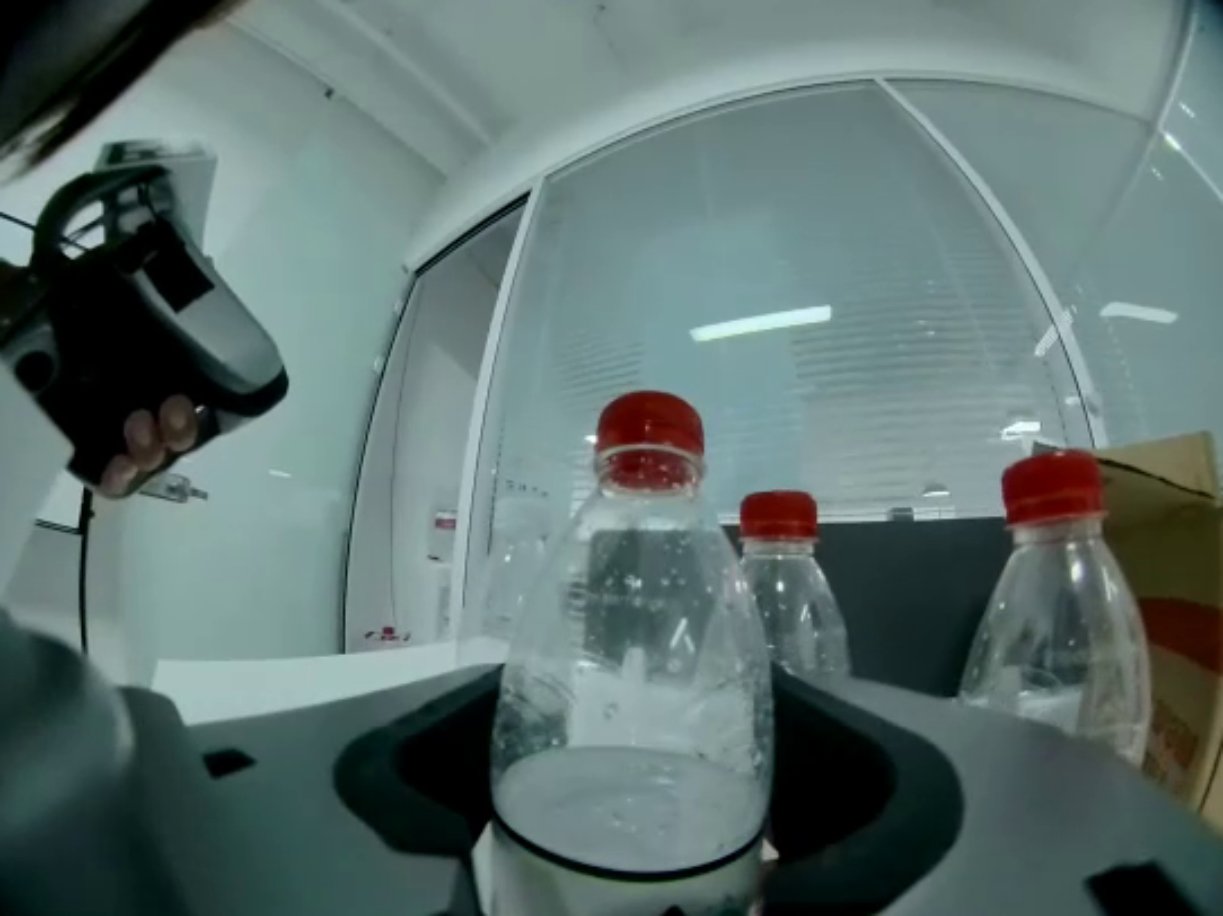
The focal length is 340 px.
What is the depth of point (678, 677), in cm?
7.1
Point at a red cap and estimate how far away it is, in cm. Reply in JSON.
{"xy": [775, 511], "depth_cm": 12.5}
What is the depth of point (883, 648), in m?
0.36
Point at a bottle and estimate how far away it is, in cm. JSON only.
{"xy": [795, 601], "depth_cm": 12.3}
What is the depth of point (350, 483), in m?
1.28
